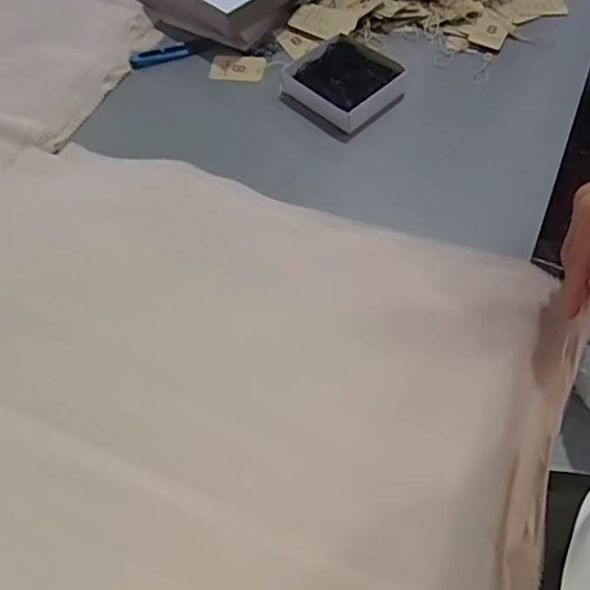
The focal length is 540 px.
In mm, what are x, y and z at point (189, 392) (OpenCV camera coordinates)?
(-80, 75, 408)

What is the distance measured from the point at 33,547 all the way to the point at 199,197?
30.3 centimetres

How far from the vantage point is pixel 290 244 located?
1.563 feet

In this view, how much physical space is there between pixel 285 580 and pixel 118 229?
12.07 inches

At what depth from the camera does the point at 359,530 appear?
1.227ft

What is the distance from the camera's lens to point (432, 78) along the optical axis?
0.627 metres

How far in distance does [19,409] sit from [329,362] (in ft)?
0.770

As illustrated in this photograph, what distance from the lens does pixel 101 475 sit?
37.6 centimetres

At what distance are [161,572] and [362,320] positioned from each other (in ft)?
0.788

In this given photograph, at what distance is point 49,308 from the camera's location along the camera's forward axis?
1.396ft

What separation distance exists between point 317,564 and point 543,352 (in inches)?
10.44

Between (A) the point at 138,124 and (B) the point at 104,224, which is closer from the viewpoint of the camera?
(B) the point at 104,224

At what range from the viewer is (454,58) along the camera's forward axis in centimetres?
63.5

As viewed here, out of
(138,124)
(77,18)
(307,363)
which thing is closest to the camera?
(307,363)

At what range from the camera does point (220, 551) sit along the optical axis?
0.359 meters

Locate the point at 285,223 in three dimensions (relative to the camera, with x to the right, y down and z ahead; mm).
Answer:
(-8, -66, 499)

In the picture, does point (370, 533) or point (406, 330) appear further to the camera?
point (406, 330)

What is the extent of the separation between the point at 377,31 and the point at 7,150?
0.450m

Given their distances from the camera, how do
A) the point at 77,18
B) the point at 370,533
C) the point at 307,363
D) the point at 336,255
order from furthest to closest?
the point at 77,18 > the point at 336,255 > the point at 307,363 > the point at 370,533

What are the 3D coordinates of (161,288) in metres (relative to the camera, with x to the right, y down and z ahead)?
(-0.108, -0.005, 0.435)

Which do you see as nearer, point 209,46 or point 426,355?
point 426,355

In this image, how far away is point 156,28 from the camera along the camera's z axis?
2.285 ft

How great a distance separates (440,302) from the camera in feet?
1.517
